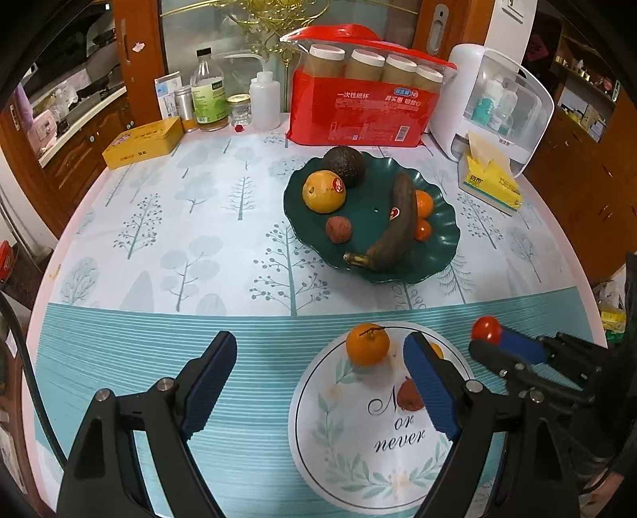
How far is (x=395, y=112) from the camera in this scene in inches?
14.35

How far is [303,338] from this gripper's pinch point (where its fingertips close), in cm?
10.6

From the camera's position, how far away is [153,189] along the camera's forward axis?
1.097ft

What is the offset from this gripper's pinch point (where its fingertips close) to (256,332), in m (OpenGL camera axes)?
(-0.059, -0.027, -0.100)

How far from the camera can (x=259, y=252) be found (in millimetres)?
280

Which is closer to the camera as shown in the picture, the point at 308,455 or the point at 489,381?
the point at 308,455

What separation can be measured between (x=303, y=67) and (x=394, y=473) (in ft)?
1.71

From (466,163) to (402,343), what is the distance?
37.9 cm

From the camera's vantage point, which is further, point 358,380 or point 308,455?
point 358,380

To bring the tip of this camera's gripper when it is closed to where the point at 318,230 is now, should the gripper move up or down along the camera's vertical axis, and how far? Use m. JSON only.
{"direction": "up", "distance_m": 0.082}

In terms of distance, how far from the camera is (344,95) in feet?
1.04

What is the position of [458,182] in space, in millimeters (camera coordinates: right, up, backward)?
(277, 172, -401)

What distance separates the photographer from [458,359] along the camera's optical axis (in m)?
0.23

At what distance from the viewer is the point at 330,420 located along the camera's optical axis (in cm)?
19.1

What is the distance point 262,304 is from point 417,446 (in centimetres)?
21.5

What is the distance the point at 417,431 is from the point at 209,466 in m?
0.20

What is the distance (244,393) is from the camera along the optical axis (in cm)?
19.7

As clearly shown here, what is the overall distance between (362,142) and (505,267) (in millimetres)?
343

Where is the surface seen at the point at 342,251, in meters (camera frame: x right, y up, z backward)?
(0.029, 0.022, -0.281)

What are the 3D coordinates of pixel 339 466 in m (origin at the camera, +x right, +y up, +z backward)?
(0.019, -0.175, -0.166)

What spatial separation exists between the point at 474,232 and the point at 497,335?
248 mm

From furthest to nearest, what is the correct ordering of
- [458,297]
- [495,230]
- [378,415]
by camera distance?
1. [495,230]
2. [458,297]
3. [378,415]

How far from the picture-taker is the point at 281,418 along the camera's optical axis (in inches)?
7.41

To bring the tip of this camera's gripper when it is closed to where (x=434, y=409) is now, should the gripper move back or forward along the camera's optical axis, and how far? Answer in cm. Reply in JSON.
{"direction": "back", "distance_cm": 5.6}

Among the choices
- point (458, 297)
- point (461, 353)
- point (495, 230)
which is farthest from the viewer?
point (495, 230)

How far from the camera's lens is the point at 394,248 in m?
0.26

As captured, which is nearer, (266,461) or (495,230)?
(266,461)
